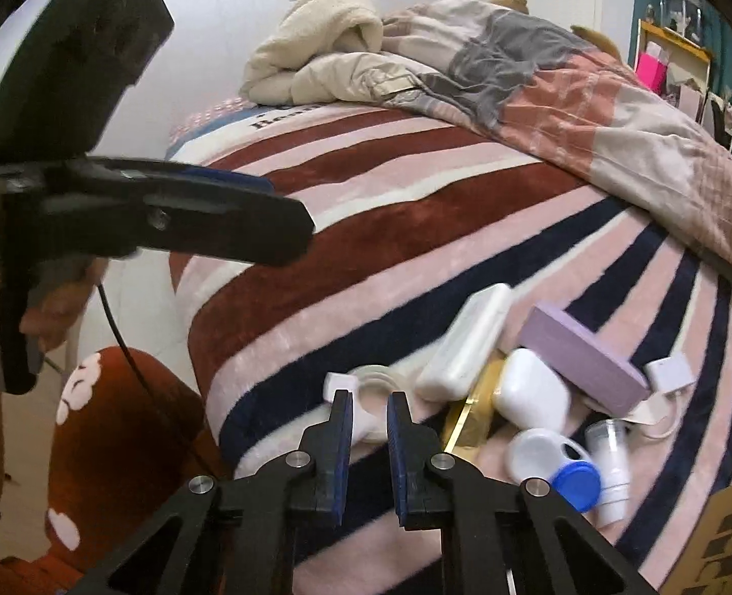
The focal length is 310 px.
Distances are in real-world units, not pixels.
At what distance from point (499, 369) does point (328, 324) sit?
107 mm

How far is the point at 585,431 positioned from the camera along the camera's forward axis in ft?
0.46

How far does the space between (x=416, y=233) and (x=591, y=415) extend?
0.19m

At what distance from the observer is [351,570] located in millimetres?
107

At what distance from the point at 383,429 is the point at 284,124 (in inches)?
20.77

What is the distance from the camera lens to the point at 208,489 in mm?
58

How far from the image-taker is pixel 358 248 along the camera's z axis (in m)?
0.24

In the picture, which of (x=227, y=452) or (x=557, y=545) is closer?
(x=557, y=545)

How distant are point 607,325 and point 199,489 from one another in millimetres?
262

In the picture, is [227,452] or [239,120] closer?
[227,452]

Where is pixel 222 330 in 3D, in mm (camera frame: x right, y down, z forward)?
(-104, 23, 210)

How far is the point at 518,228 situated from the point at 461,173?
0.11 metres

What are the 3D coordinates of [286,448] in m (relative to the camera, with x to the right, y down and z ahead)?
(-0.043, 0.080, 0.150)

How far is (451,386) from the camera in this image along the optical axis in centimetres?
14.5

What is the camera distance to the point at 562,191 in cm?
31.6

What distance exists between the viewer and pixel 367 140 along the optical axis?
40.1 centimetres

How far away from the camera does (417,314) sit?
0.20 m

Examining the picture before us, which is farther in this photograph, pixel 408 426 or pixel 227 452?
pixel 227 452

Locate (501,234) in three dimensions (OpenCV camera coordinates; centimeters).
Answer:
(11.9, -5.7, 25.5)

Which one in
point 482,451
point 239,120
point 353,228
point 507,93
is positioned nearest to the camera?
point 482,451

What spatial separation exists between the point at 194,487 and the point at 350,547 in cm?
9.9

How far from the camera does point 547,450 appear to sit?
0.401ft

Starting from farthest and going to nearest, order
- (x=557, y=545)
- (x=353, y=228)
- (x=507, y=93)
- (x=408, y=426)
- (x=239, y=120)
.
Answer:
(x=239, y=120), (x=507, y=93), (x=353, y=228), (x=408, y=426), (x=557, y=545)
